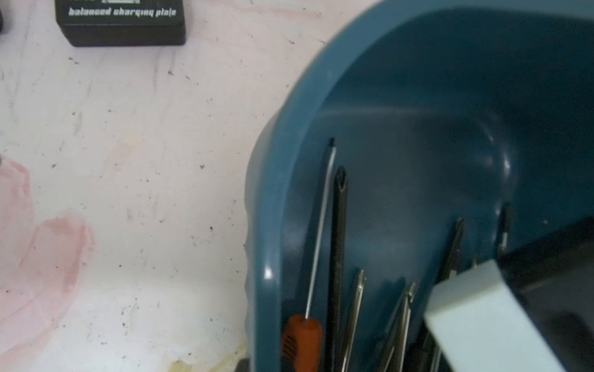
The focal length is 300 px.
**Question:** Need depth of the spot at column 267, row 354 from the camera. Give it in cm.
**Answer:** 6.4

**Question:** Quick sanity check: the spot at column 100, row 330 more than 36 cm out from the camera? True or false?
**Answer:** false

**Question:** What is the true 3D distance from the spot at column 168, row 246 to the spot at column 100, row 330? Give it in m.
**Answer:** 0.054

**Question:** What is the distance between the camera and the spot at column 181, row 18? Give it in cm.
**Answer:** 17.6

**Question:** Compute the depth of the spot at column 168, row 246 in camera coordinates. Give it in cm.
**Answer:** 16.5

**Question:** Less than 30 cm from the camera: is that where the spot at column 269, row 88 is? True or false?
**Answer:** true

